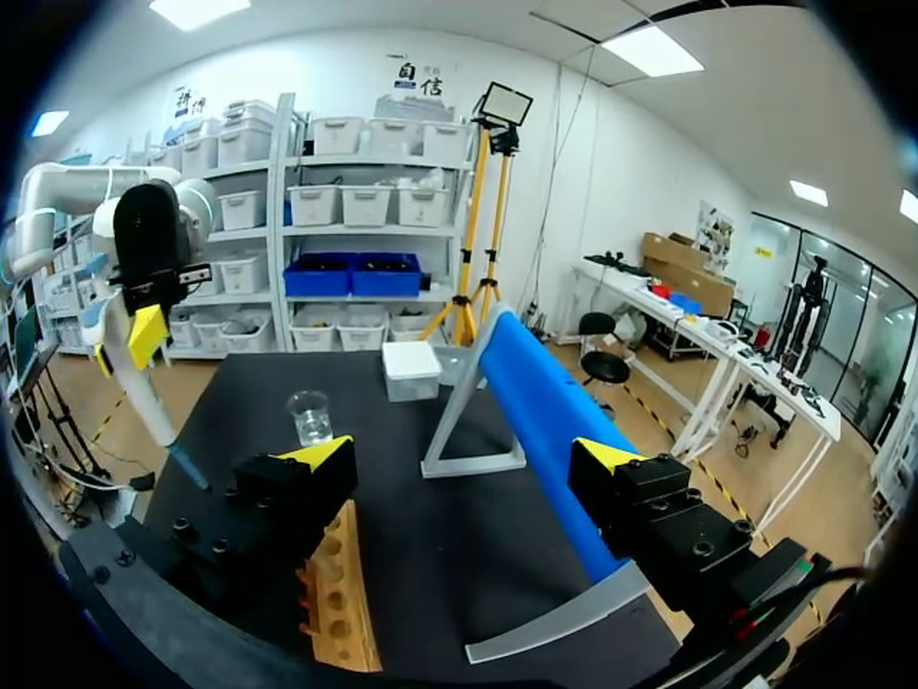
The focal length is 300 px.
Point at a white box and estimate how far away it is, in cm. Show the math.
Pixel: (412, 371)
Opposite edges: (385, 373), (440, 367)
Size in pixels = sqrt((440 - 385)**2 + (373 - 367)**2) = 55 px
Actual size ~ 10.8 cm
Depth = focal length * actual size / size in pixels = 300 * 10.8 / 55 = 58.9 cm
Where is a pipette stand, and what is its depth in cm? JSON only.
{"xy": [538, 416], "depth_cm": 22.0}
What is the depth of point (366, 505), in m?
0.355
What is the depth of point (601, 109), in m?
2.059
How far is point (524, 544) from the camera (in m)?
0.323
